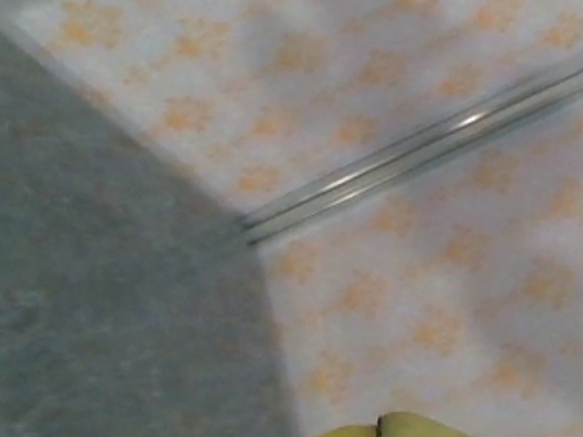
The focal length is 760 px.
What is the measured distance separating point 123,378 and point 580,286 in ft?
1.467

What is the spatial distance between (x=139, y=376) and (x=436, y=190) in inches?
16.65

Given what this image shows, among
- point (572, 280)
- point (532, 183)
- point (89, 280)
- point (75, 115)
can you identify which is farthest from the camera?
point (532, 183)

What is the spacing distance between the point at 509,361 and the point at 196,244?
0.324 metres

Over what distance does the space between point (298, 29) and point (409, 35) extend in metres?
0.114

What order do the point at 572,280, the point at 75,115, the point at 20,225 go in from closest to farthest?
the point at 20,225 → the point at 75,115 → the point at 572,280

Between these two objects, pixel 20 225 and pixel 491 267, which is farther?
pixel 491 267

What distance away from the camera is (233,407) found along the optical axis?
651mm

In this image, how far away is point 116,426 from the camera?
497mm

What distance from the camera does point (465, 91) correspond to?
807 millimetres

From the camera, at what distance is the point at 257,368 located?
72.9 cm

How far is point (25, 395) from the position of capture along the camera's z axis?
43.6 centimetres

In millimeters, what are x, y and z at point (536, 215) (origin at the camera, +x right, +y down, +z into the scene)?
(259, -3, 776)

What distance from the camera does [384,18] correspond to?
693mm

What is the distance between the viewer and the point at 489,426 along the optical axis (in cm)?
71.6

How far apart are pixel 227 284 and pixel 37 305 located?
29.1 centimetres

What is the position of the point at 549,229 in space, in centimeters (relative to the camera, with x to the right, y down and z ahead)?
(26.9, 1.1, 76.4)

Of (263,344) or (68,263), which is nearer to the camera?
(68,263)

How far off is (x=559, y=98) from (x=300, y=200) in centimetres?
31.7

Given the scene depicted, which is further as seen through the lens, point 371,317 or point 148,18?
point 371,317

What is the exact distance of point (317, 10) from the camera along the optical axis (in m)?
0.669

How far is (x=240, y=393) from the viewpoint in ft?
2.221

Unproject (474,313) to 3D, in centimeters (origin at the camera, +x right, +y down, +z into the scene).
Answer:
(18.9, 9.8, 76.6)
